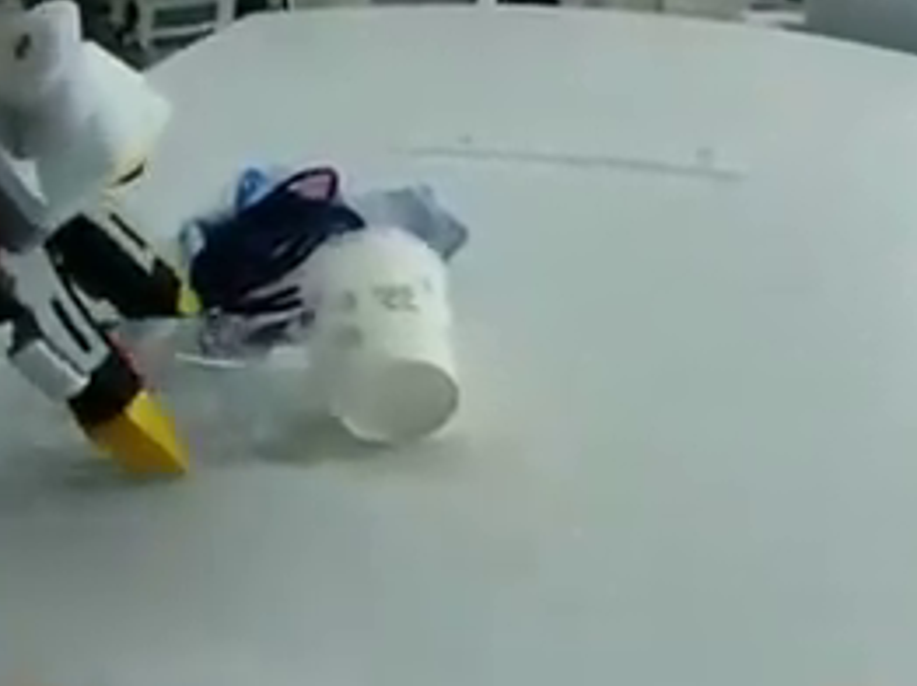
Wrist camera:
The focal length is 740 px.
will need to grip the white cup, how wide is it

About 0.061 metres.

